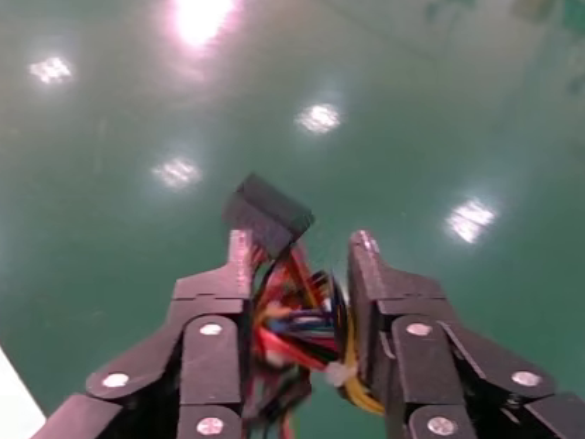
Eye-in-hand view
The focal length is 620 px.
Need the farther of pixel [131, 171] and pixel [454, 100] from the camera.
I'd go with pixel [454, 100].
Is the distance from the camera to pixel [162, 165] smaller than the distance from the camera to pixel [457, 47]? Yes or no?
Yes
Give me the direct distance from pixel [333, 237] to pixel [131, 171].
Looks like 2.1ft.
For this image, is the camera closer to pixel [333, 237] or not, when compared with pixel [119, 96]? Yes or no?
Yes
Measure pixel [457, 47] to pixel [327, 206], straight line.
5.3ft
